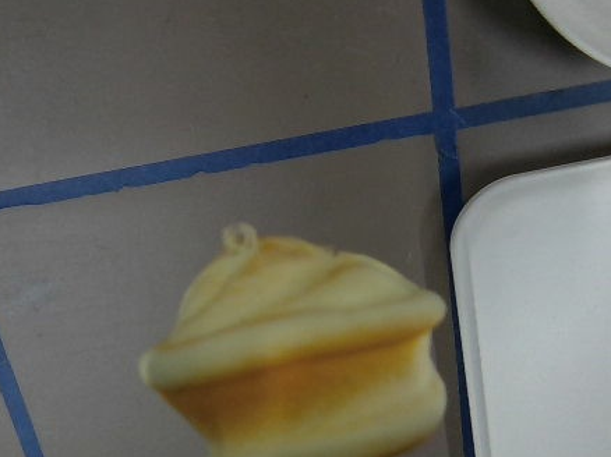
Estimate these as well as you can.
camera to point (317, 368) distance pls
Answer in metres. Roughly 0.117 metres.
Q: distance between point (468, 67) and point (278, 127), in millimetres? Roughly 89 millimetres.
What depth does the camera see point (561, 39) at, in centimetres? Roughly 29.5 centimetres.
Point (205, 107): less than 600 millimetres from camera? Yes.
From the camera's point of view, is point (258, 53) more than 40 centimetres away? No.
